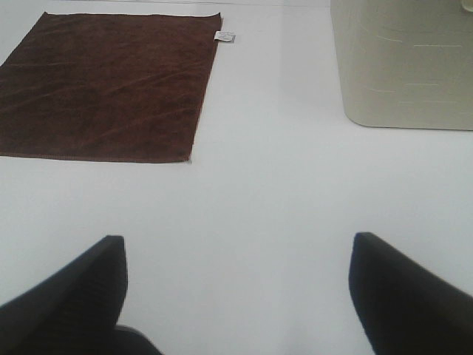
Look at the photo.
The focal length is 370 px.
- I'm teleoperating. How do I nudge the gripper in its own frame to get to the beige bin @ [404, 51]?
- 17.4cm right, 4.5cm up and 28.6cm forward.
